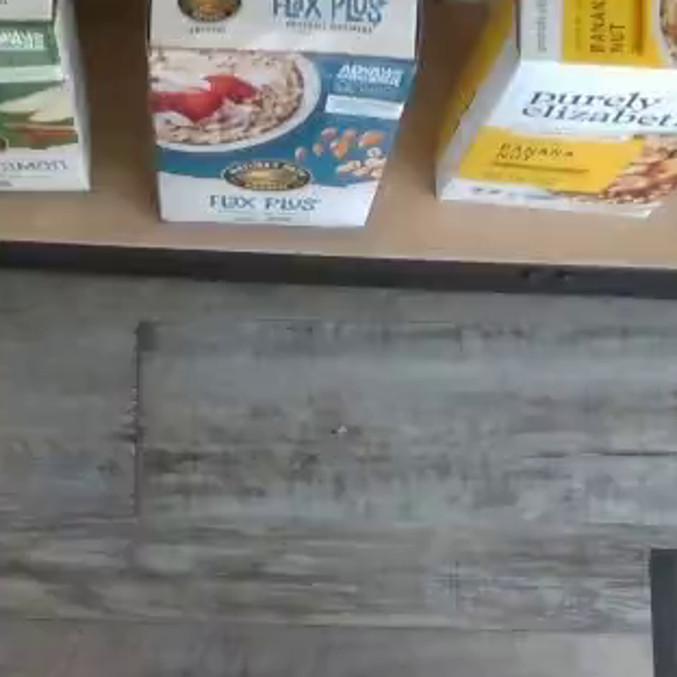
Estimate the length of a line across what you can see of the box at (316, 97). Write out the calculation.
True size ≈ 12.5 cm
Edges: (150, 97), (409, 97)
Size in the image = 409 − 150 = 259 px
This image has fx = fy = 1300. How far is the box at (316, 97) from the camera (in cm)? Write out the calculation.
Distance from the camera = focal length × true size / size in the image = 1300 × 12.5 / 259 = 62.7 cm
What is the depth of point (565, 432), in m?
0.870
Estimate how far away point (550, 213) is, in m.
0.802
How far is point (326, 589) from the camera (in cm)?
85.8
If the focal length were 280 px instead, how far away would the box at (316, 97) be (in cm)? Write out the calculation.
Distance from the camera = focal length × true size / size in the image = 280 × 12.5 / 259 = 13.5 cm
